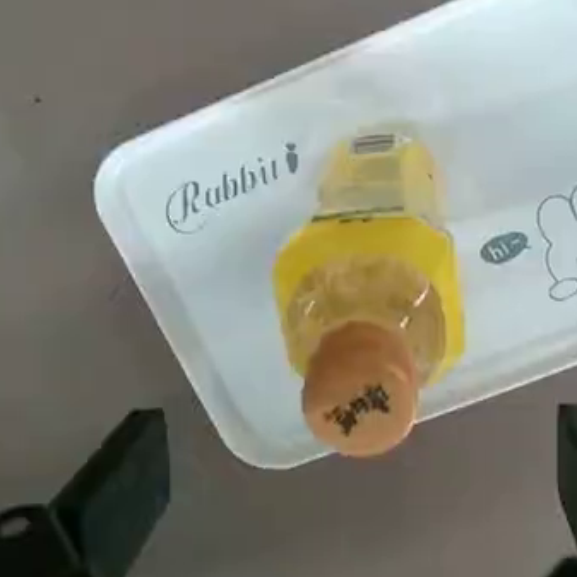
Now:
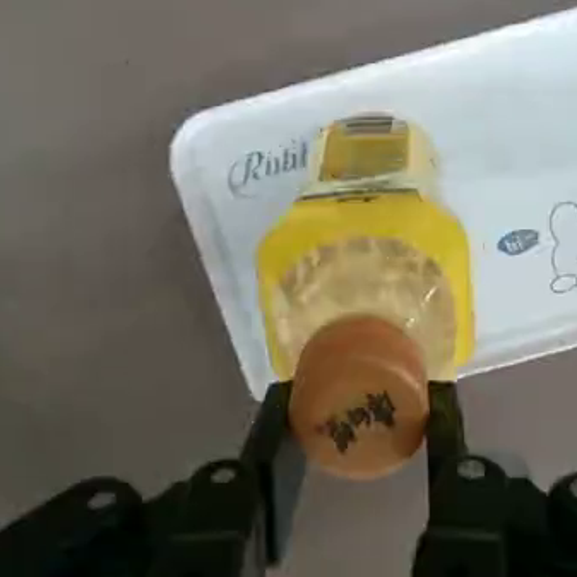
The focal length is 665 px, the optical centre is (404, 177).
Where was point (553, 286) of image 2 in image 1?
[553, 294]
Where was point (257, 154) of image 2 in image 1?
[193, 185]
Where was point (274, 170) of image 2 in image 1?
[215, 199]
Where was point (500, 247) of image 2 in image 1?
[484, 256]
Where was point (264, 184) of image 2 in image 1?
[207, 215]
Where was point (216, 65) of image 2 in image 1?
[131, 90]
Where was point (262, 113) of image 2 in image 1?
[190, 137]
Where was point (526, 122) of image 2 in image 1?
[494, 109]
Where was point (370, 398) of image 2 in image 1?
moved
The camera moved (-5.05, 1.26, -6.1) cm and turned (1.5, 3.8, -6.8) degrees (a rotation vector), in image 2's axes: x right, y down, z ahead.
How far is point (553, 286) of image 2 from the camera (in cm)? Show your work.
In image 1: (553, 294)
Lens distortion: small
Without the rotation = (553, 294) rotated by (-1.5, -3.8, 6.8) degrees = (492, 325)
Disparity in x = 492 - 553 = -61 px
Pixels from centre = 492 - 404 = 88 px
Depth = (focal length * move right - pixels from centre * move ahead) / disparity = (665 * (-5.05) - 88 * (-6.1)) / (-61) = (-3358.25 - (-536.8)) / (-61) = -2821.45 / (-61) = 46.3 cm
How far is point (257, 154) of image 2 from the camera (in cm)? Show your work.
In image 1: (193, 185)
Lens distortion: small
Without the rotation = (193, 185) rotated by (-1.5, -3.8, 6.8) degrees = (143, 174)
Disparity in x = 143 - 257 = -114 px
Pixels from centre = 143 - 404 = -261 px
Depth = (focal length * move right - pixels from centre * move ahead) / disparity = (665 * (-5.05) - (-261) * (-6.1)) / (-114) = (-3358.25 - 1592.1) / (-114) = -4950.35 / (-114) = 43.4 cm
